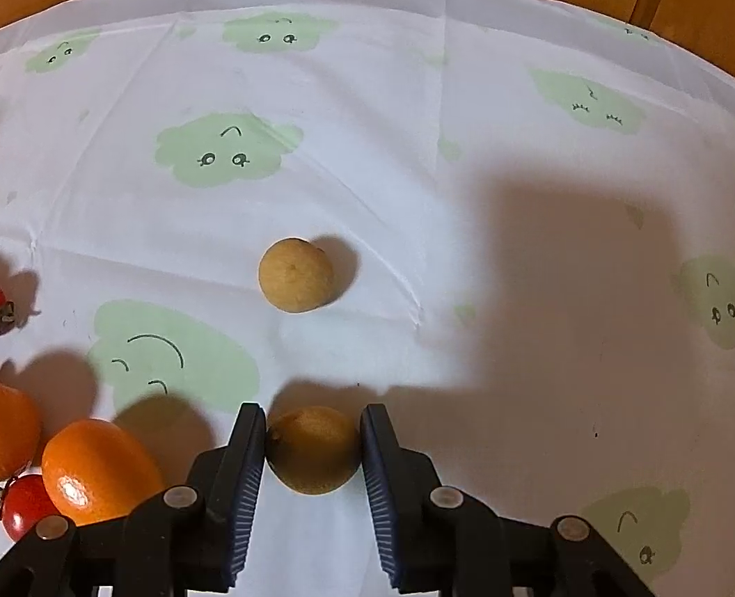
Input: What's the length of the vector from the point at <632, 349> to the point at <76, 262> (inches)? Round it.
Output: 9 in
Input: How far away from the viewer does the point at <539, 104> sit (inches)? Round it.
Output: 7 in
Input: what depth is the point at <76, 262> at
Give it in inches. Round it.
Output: 6 in
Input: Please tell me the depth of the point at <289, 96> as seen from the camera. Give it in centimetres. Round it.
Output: 19 cm
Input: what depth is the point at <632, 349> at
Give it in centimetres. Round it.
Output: 14 cm
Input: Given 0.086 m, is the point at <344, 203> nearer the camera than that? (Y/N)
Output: N
